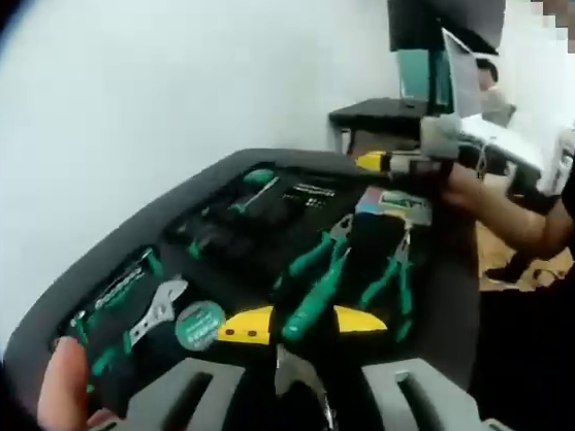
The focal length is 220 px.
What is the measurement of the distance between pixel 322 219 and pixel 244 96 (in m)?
0.60

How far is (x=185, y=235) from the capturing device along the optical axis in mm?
307

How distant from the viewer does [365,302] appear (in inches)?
6.95

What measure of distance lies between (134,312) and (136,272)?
0.07 meters

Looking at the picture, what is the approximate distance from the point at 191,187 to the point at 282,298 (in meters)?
0.42

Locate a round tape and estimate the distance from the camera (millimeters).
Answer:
[199, 326], 172 millimeters

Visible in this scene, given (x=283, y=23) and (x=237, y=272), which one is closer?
(x=237, y=272)

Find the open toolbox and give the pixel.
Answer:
[94, 272]

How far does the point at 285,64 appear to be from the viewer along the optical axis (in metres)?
0.77

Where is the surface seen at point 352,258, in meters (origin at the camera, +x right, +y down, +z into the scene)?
(0.069, 0.046, 0.225)

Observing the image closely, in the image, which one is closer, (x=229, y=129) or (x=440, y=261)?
(x=440, y=261)

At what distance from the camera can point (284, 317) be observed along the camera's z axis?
7.05 inches

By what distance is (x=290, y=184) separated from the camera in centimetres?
39.0

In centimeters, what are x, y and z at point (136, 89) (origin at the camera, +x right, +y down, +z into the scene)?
(-38.1, -30.5, 37.8)

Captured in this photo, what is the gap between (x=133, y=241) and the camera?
1.125 ft

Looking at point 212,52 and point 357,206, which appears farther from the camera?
point 212,52

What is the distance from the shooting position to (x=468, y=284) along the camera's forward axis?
15.9 centimetres

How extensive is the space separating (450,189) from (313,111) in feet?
2.98

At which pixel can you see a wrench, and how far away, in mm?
[158,309], 190 mm

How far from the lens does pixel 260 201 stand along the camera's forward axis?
0.35 meters
